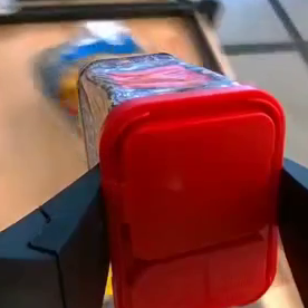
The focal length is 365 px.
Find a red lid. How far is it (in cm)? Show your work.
Position in the image: (190, 200)
Edge pixels: (109, 214), (275, 197)
Size in pixels = sqrt((275 - 109)^2 + (214 - 197)^2) = 167 px
True size: about 4.3 cm
Distance = focal length * true size / size in pixels = 365 * 4.3 / 167 = 9.4 cm
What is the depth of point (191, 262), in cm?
9.3
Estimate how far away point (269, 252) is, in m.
0.099
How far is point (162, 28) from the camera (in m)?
0.622
